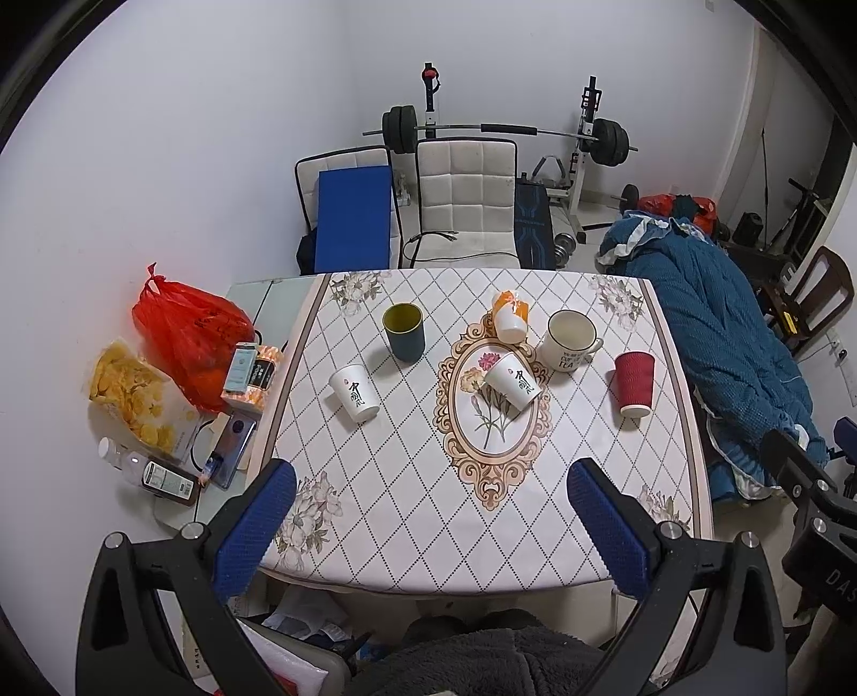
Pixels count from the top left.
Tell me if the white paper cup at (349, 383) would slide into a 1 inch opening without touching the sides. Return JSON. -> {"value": false}
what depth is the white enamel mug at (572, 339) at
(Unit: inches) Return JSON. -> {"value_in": 21.3}
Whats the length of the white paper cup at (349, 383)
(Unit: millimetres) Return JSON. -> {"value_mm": 98}
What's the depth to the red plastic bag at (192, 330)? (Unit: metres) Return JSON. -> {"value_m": 0.534}
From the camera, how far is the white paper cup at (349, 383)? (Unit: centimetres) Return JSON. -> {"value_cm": 55.1}
